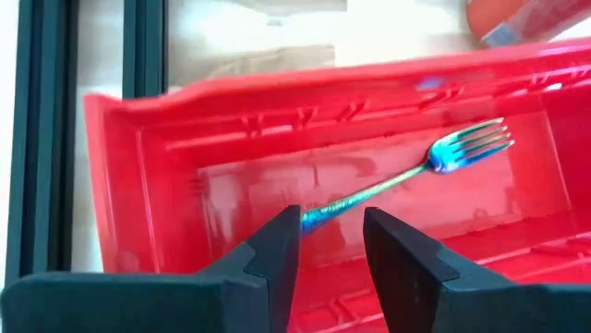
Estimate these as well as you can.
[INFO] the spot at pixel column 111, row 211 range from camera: 9 cm
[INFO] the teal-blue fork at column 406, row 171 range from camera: 21 cm
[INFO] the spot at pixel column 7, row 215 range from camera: 18 cm
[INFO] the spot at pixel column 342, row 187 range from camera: 20 cm
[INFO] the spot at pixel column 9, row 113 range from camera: 18 cm
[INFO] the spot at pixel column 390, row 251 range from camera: 8 cm
